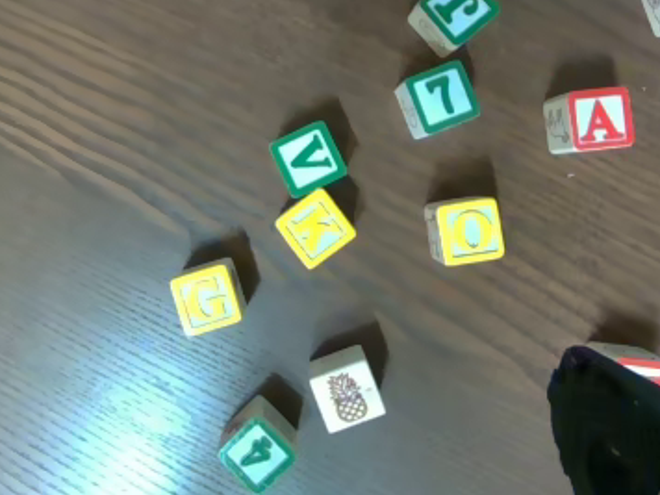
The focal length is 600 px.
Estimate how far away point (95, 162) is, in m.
0.338
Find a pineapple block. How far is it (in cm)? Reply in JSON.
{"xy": [343, 382], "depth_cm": 29.7}
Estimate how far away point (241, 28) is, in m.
0.335
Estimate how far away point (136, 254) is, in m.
0.336
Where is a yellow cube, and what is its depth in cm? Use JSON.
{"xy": [317, 232], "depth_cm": 29.9}
